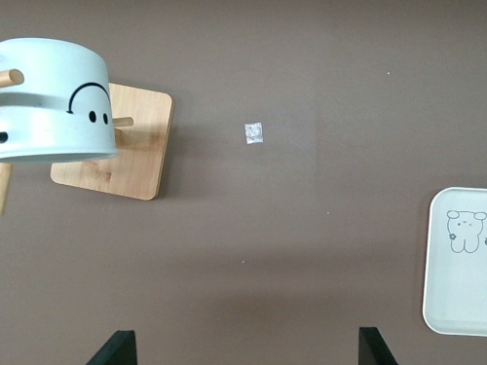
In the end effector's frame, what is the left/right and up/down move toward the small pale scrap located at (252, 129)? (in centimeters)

2.1 cm to the left and 12.3 cm up

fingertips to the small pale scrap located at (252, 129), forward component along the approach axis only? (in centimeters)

Approximately 40.6 cm

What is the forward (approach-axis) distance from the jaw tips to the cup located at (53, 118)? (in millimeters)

Approximately 123 mm

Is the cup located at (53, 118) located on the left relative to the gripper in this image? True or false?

True

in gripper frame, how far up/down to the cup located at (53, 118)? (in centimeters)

10.9 cm up

